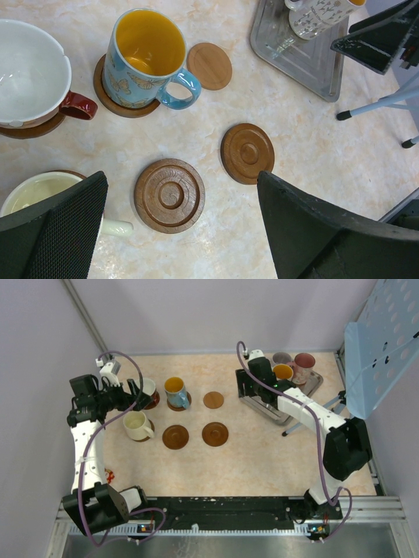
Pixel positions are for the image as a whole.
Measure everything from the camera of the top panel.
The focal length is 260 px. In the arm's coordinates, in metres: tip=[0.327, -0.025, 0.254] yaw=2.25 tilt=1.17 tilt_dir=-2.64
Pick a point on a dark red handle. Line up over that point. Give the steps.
Dark red handle: pixel (78, 105)
Where the gripper would land: (119, 199)
Gap right in the image ≈ -0.064 m
Gap up in the image ≈ 0.096 m
Image right, in the arm's axes = (cos(yaw), sin(yaw)) = (cos(2.25), sin(2.25)) = (-0.628, 0.778)
Image up, in the arm's axes = (-sin(yaw), cos(yaw)) = (-0.778, -0.628)
Move = gap right × image right + gap up × image up = -0.064 × (-0.628, 0.778) + 0.096 × (-0.778, -0.628) = (-0.034, -0.110) m
New position = tip + move = (0.327, -0.025) + (-0.034, -0.110) = (0.293, -0.135) m
Length of the move = √((-0.034)² + (-0.110)²) = 0.115 m
Lined up already (within 0.02 m)? 0.115 ≥ 0.02, so no
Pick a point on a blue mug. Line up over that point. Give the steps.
Blue mug: pixel (148, 57)
Where the gripper would land: (119, 199)
Gap right in the image ≈ 0.022 m
Gap up in the image ≈ 0.201 m
Image right, in the arm's axes = (cos(yaw), sin(yaw)) = (cos(2.25), sin(2.25)) = (-0.628, 0.778)
Image up, in the arm's axes = (-sin(yaw), cos(yaw)) = (-0.778, -0.628)
Move = gap right × image right + gap up × image up = 0.022 × (-0.628, 0.778) + 0.201 × (-0.778, -0.628) = (-0.170, -0.109) m
New position = tip + move = (0.327, -0.025) + (-0.170, -0.109) = (0.157, -0.134) m
Length of the move = √((-0.170)² + (-0.109)²) = 0.202 m
Lined up already (within 0.02 m)? 0.202 ≥ 0.02, so no
